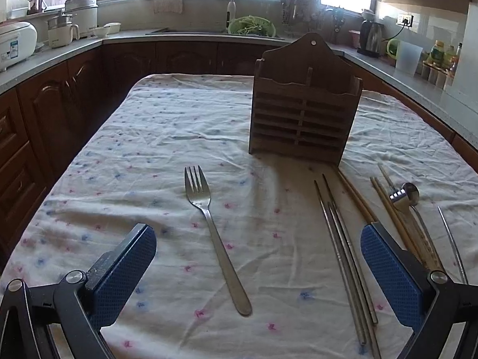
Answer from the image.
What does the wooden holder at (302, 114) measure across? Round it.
Somewhere near 15 cm.
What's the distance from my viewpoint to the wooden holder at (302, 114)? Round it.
Somewhere near 34 cm.
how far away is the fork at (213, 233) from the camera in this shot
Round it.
Its depth is about 24 cm.
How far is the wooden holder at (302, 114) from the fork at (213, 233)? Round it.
approx 20 cm
